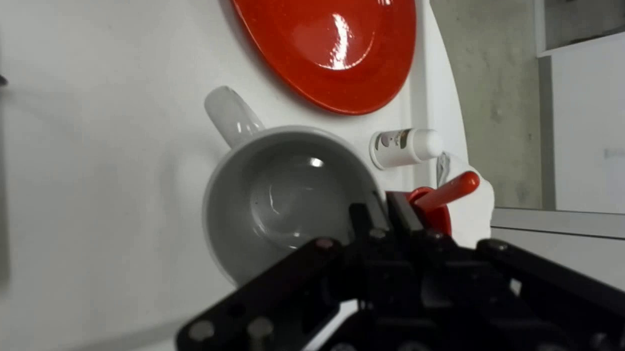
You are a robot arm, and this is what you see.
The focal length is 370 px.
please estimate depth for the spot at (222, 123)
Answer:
Its depth is about 21.4 centimeters.
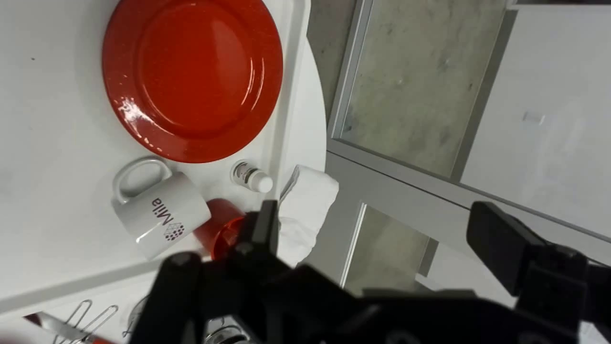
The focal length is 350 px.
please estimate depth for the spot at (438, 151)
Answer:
Its depth is about 285.4 centimeters.
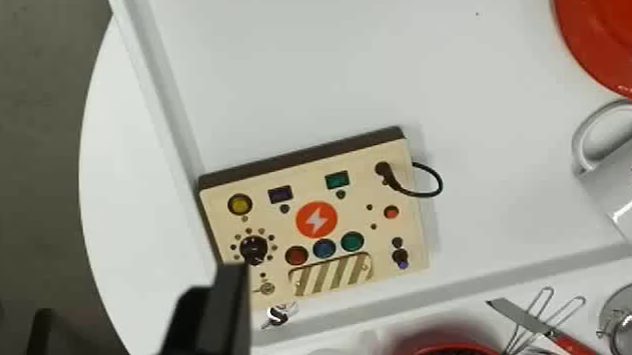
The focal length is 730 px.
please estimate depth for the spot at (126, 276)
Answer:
Its depth is about 73.5 centimeters.
